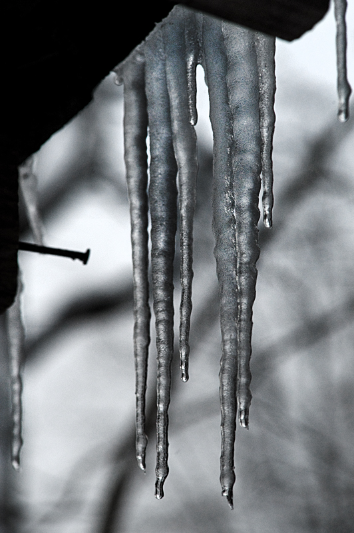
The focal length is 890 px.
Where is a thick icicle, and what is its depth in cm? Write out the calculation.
Pixel: (223, 238)
Opposite edges: (216, 18), (229, 505)
Span in the image = √((229 - 216)² + (505 - 18)²) = 487 px
True span ≈ 32.0 cm
Depth = focal length × true span / span in the image = 890 × 32.0 / 487 = 58.5 cm
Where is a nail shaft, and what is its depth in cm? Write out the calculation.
Pixel: (55, 251)
Opposite edges: (18, 245), (88, 256)
Span in the image = √((88 - 18)² + (256 - 245)²) = 71 px
True span ≈ 4.4 cm
Depth = focal length × true span / span in the image = 890 × 4.4 / 71 = 55.2 cm
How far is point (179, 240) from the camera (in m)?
0.617
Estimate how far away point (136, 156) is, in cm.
63.8
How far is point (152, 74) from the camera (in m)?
0.597
